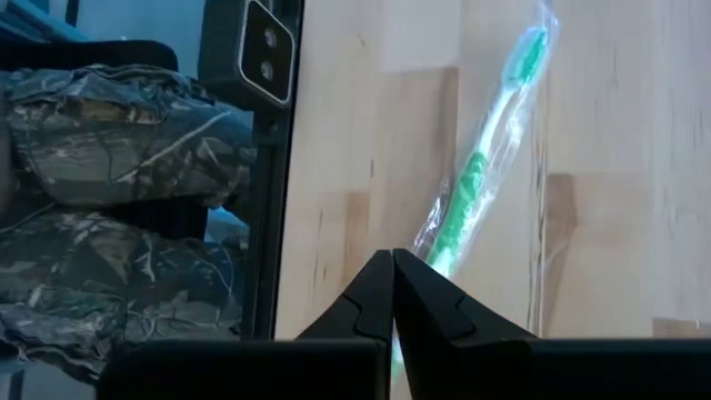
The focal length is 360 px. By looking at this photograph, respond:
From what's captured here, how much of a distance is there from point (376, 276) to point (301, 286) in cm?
12.4

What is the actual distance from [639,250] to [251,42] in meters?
0.200

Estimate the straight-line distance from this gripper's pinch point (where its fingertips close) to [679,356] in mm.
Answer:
77

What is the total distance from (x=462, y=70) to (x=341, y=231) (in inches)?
4.17

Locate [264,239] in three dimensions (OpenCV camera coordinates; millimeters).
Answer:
(-56, 23, 206)

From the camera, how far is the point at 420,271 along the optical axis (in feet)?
0.286

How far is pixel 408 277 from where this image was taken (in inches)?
3.27

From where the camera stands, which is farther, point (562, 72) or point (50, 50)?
point (50, 50)

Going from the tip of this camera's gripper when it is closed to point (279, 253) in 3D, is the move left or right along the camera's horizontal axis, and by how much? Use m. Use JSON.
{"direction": "left", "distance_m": 0.058}

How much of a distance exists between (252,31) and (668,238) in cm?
20.9

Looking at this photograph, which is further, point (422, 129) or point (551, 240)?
point (422, 129)

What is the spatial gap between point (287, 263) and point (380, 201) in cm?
6.4

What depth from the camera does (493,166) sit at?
0.177m

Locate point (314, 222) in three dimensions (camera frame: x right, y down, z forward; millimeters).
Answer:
(-26, 13, 201)

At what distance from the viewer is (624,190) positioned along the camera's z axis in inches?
6.32

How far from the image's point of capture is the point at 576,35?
0.569ft

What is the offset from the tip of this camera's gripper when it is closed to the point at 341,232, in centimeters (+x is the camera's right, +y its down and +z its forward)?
(-2.2, -0.1, 8.7)

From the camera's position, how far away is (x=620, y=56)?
167 millimetres

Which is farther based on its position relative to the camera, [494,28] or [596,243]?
[494,28]

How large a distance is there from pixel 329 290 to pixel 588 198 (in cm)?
13.4

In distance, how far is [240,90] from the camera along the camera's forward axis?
17.4 centimetres

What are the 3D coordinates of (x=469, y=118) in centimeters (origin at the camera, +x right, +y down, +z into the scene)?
(5.4, -4.1, 18.3)

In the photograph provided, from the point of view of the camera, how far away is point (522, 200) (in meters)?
0.172

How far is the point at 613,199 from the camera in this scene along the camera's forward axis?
0.161 metres

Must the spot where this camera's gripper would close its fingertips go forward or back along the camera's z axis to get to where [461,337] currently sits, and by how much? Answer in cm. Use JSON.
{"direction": "back", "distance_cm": 5.2}
